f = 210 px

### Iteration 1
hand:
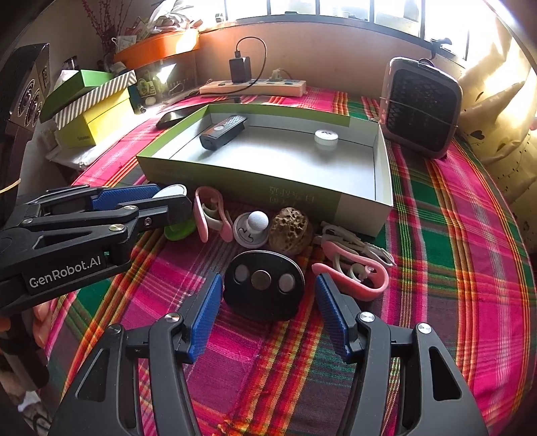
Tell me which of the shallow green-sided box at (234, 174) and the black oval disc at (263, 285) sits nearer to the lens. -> The black oval disc.
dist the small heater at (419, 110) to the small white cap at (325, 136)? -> 5.7 inches.
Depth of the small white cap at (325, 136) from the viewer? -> 8.1 inches.
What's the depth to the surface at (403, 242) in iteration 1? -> 5.5 inches.
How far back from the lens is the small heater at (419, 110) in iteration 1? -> 7.2 inches.

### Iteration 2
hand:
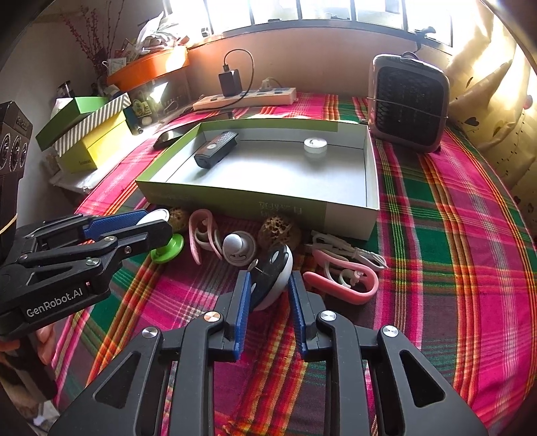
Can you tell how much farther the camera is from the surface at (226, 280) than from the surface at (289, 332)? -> 1.2 inches.

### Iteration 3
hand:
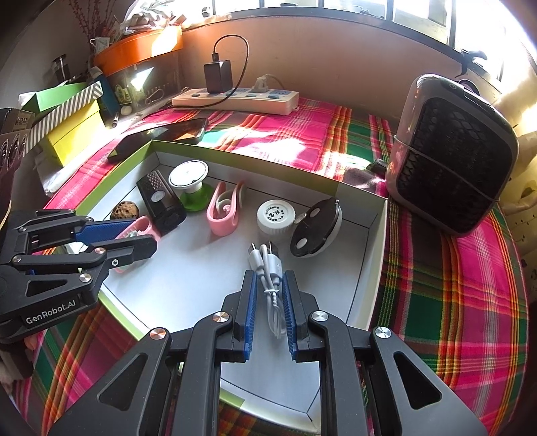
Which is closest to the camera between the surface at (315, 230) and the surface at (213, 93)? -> The surface at (315, 230).
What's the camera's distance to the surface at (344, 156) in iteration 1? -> 8.3 inches.
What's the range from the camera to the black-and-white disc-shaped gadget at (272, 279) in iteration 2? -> 4.1 inches.
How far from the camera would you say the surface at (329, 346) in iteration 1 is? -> 4.0 inches.
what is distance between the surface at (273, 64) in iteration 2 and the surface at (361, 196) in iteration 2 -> 19.8 inches.
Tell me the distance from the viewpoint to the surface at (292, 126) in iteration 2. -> 9.6 inches.
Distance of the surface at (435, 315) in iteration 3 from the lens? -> 4.2 inches.
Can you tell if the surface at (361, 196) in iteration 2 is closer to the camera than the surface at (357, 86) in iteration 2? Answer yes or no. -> Yes.
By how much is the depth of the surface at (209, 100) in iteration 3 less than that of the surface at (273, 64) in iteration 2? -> 5.0 inches.
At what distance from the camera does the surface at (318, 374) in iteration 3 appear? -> 3.7 inches.
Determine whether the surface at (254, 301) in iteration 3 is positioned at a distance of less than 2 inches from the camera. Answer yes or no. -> No.
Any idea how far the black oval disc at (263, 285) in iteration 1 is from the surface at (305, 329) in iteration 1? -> 1.5 inches.
